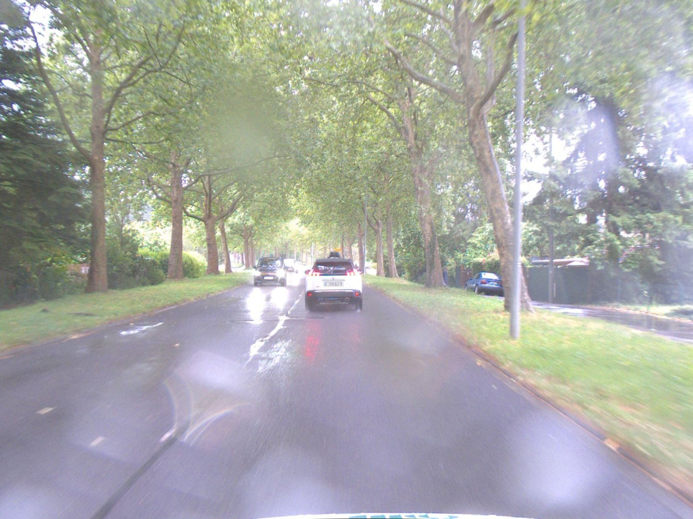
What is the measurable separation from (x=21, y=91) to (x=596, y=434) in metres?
30.1

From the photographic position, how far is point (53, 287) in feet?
112

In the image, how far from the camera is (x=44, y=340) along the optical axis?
1263 centimetres

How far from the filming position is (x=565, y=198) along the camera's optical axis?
95.1 feet

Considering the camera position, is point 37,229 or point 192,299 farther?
point 37,229

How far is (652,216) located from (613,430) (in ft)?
72.5

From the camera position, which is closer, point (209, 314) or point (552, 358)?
point (552, 358)

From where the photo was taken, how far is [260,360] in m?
10.7

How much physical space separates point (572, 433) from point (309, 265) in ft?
48.0

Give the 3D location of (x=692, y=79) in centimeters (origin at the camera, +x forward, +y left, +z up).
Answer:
(1360, -684, 339)

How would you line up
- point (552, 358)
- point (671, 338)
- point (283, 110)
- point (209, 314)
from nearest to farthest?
point (552, 358) < point (671, 338) < point (209, 314) < point (283, 110)

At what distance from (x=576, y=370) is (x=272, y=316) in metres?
11.4

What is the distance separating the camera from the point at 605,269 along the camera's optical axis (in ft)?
95.9

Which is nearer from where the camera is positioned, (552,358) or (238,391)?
(238,391)

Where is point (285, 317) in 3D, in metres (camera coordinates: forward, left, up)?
(20.12, 1.74, -1.58)

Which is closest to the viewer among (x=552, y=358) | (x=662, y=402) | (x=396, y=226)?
(x=662, y=402)

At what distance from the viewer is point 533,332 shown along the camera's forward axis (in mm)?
13521

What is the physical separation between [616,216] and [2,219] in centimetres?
2572

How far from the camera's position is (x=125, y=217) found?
168ft

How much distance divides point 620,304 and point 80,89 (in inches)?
921

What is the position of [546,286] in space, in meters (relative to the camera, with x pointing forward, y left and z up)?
(36.28, -10.44, -1.37)

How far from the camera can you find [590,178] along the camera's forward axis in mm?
28776

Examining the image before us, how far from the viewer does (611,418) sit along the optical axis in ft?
21.2
